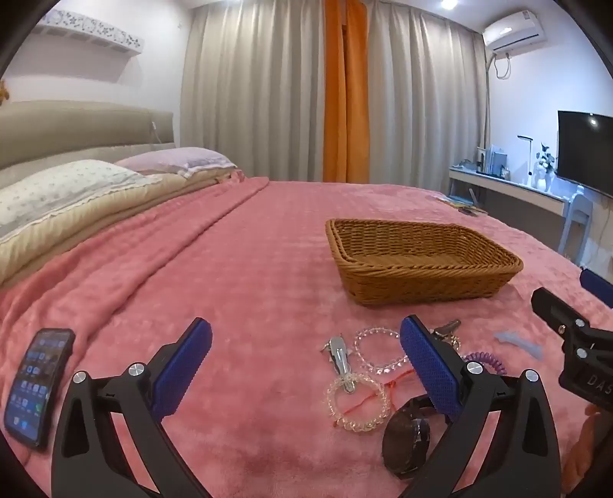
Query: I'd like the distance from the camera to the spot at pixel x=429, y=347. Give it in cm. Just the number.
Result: 7.8
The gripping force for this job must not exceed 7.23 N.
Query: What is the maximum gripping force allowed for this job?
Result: 7.23 N
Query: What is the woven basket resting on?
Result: The woven basket is resting on the pink blanket on the bed.
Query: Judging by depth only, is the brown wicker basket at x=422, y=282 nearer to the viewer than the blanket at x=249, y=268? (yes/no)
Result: yes
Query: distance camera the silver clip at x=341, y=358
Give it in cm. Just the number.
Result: 19.0
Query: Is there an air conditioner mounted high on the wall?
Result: Yes, there is.
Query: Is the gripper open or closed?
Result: The gripper is open.
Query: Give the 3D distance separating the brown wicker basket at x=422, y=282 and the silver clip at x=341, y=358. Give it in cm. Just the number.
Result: 12.1
